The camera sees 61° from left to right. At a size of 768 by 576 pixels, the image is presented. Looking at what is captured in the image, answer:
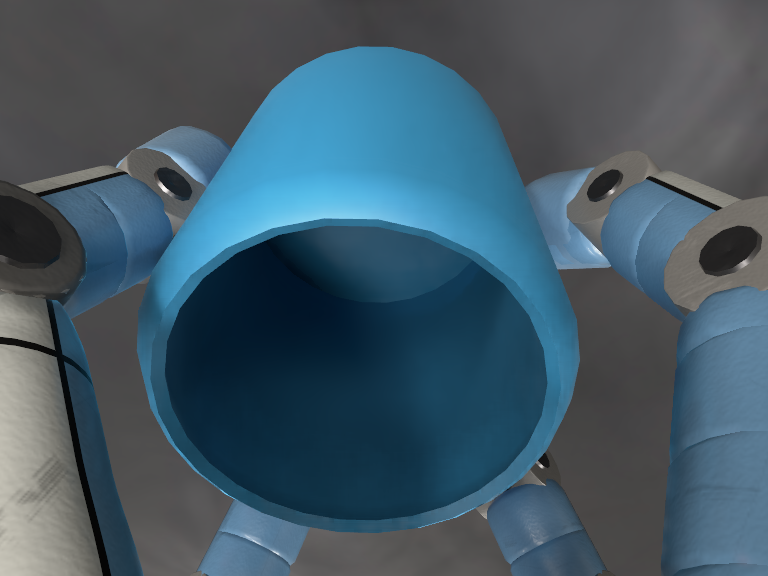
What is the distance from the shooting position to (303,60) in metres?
0.165

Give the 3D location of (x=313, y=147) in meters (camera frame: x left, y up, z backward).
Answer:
(0.008, 0.016, -0.075)

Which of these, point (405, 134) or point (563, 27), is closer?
point (405, 134)

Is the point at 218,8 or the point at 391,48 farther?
the point at 218,8

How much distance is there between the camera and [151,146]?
0.304ft

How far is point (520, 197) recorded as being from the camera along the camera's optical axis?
8.5cm

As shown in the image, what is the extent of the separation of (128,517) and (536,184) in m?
0.232

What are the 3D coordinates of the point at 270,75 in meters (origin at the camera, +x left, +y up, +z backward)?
(0.029, 0.055, -0.167)

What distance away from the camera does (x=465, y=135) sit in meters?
0.089

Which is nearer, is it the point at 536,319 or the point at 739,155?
the point at 536,319

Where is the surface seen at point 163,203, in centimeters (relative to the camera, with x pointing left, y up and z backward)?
(2.8, 1.1, -8.3)

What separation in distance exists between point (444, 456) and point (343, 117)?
0.053m

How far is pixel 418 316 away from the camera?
13.5cm

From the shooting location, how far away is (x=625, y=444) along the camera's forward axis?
0.235 meters

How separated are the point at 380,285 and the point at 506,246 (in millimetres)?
73

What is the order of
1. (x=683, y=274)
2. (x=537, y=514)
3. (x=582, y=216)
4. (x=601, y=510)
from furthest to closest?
1. (x=601, y=510)
2. (x=537, y=514)
3. (x=582, y=216)
4. (x=683, y=274)

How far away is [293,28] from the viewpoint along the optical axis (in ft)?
0.528

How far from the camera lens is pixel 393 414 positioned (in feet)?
0.367

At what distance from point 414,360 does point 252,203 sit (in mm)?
62

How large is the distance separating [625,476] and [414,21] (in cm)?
18.1

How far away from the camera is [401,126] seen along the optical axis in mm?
82

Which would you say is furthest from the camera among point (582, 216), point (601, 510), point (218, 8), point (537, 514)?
point (601, 510)

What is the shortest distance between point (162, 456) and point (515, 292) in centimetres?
20.9
